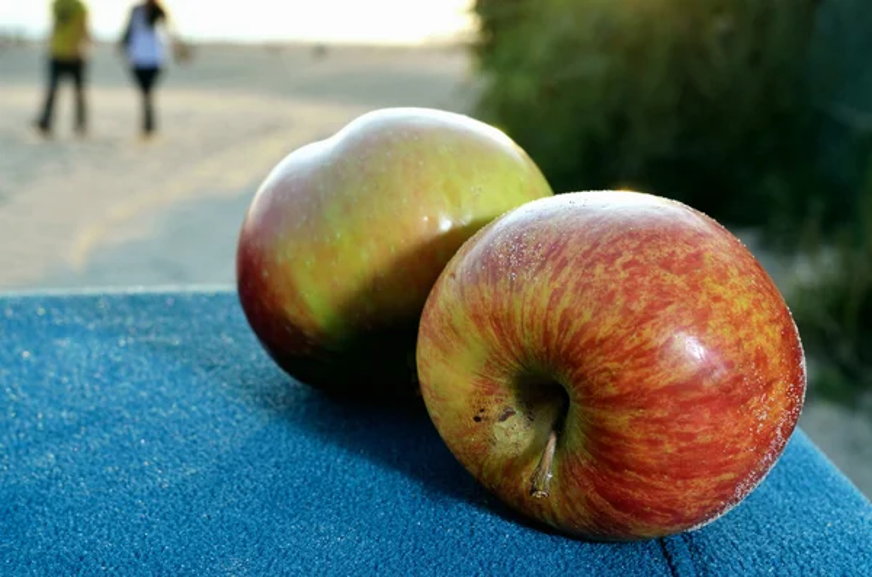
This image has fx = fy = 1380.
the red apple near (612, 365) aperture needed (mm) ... 75
